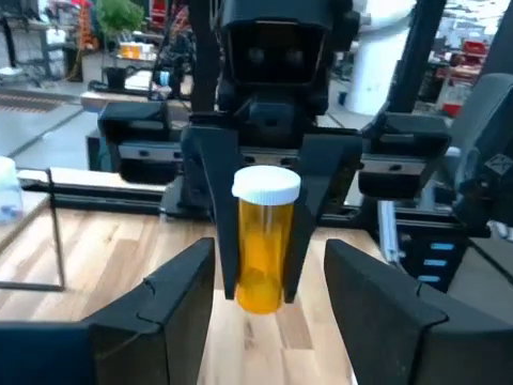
Operator: How much farther forward along the approach axis is the orange medicine bottle at (265, 190) than the fingertips?
Robot: 0.9in.
Operator: From the wrist cam's point of view, where is the orange medicine bottle at (265, 190) relative to the gripper's aim, horizontally and vertically?
Robot: Left 0.1in; up 0.6in.
